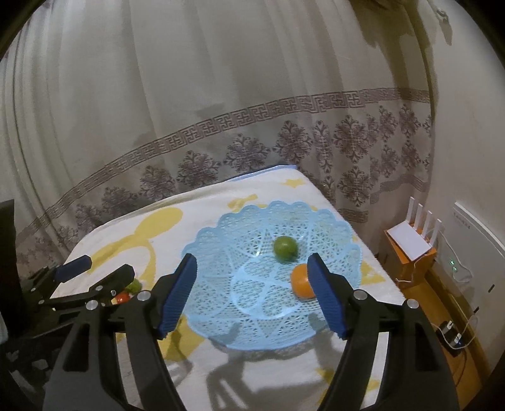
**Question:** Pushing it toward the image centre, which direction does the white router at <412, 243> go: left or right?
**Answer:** left

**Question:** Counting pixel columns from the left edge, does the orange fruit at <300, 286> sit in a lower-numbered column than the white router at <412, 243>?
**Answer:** yes

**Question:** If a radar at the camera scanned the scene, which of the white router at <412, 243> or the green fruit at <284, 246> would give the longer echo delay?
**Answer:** the white router

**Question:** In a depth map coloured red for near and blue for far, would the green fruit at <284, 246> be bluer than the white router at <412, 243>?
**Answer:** no

